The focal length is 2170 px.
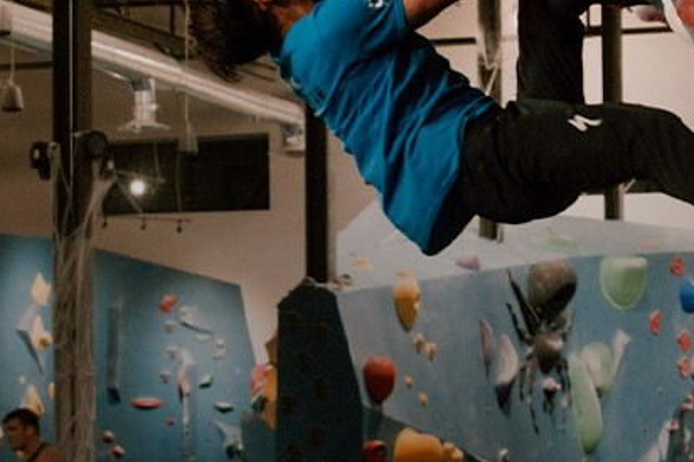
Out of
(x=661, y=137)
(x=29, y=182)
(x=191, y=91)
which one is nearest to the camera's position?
(x=661, y=137)

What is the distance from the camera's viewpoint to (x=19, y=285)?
26.9 m

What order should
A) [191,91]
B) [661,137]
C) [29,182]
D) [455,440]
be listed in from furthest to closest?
[29,182] → [191,91] → [455,440] → [661,137]

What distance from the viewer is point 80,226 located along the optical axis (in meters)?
14.7

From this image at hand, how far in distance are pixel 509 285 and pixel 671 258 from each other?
2553mm

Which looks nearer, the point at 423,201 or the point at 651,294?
the point at 423,201

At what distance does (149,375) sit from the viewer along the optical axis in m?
28.1

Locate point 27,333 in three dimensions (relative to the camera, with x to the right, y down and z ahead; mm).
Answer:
(-3961, 1266, 26978)

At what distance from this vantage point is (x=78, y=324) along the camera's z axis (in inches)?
573

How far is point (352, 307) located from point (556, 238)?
3.78 metres

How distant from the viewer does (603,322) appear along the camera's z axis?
2055 centimetres

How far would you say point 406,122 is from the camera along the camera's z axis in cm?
482

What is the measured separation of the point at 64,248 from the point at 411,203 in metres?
9.95

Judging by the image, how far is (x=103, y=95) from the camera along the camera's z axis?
99.1ft

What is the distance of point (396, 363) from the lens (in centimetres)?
1754

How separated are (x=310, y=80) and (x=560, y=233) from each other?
1603 cm

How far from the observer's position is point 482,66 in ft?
52.3

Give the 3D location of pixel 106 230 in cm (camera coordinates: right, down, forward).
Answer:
(-334, -1, 3034)

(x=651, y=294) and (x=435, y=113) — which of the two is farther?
(x=651, y=294)

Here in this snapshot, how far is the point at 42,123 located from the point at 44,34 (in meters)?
9.17

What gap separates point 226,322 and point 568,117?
2454cm

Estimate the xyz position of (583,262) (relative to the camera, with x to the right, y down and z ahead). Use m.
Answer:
(2.21, 0.29, 20.25)

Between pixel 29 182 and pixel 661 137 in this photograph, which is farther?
pixel 29 182
